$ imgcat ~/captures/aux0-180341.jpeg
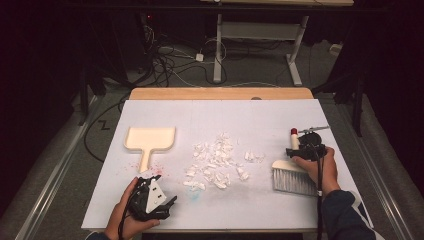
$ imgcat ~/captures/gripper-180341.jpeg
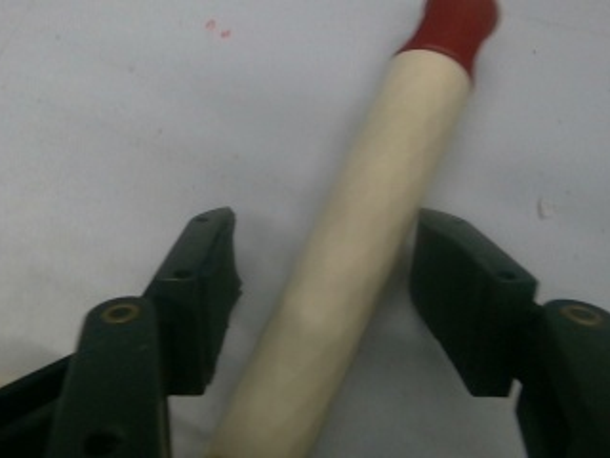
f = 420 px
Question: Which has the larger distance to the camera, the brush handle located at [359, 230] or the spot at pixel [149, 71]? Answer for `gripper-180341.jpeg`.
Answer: spot at pixel [149, 71]

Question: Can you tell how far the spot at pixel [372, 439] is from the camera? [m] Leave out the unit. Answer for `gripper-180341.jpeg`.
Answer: 0.099

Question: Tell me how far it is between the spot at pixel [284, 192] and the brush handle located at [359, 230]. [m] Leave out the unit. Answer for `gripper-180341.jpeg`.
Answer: 0.027

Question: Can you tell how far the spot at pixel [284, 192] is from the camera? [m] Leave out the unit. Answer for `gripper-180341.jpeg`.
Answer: 0.117

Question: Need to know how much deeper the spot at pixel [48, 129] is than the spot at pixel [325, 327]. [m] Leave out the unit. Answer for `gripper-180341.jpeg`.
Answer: 0.027

